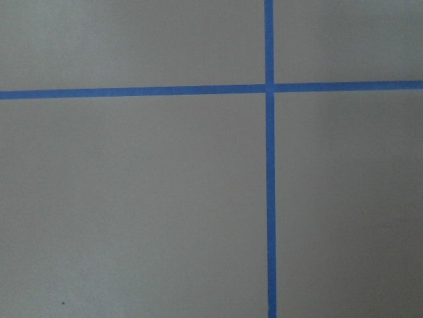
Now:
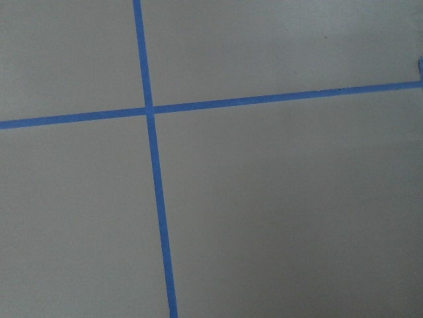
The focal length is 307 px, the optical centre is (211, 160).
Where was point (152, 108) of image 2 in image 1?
[273, 86]
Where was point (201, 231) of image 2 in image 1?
[312, 229]
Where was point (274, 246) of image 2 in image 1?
[395, 258]
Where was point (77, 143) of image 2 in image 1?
[189, 118]
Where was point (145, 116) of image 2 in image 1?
[264, 94]
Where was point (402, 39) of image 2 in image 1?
out of view
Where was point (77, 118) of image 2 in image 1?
[191, 91]
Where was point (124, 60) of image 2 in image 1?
[247, 29]
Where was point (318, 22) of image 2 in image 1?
out of view
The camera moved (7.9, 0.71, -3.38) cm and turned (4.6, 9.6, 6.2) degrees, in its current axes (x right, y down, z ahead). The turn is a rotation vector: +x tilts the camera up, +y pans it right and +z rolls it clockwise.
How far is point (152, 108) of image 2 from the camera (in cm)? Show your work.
Same point in image 1: (273, 86)
Lens distortion: small
Corrected for the turn = (273, 86) rotated by (-4.6, -9.6, -6.2) degrees = (214, 109)
Parallax in x = 214 - 152 = 62 px
Pixels from centre = 214 - 211 = 3 px
Depth = (focal length * move right - pixels from centre * move ahead) / parallax = (307 * 7.9 - 3 * (-3.38)) / 62 = (2425.3 - (-10.14)) / 62 = 2435.44 / 62 = 39.3 cm
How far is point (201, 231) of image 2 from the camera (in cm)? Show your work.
Same point in image 1: (312, 229)
Lens distortion: small
Corrected for the turn = (312, 229) rotated by (-4.6, -9.6, -6.2) degrees = (267, 244)
Parallax in x = 267 - 201 = 66 px
Pixels from centre = 267 - 211 = 56 px
Depth = (focal length * move right - pixels from centre * move ahead) / parallax = (307 * 7.9 - 56 * (-3.38)) / 66 = (2425.3 - (-189.28)) / 66 = 2614.58 / 66 = 39.6 cm
